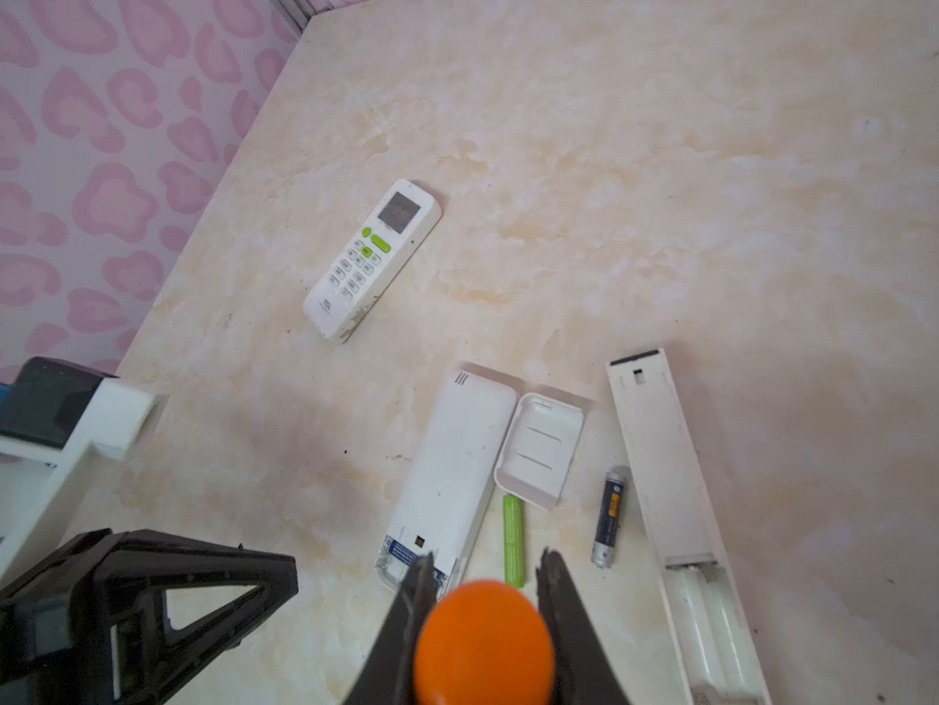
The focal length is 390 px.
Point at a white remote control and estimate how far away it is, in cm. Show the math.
Location: (404, 216)
Edges: (317, 329), (423, 191)
Apparent size = sqrt((423 - 317)^2 + (329 - 191)^2) = 174 px
Actual size ≈ 13.8 cm
Depth = focal length * actual size / apparent size = 390 * 13.8 / 174 = 30.9 cm
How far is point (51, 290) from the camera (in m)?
0.47
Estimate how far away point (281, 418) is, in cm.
33.0
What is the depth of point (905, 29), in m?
0.22
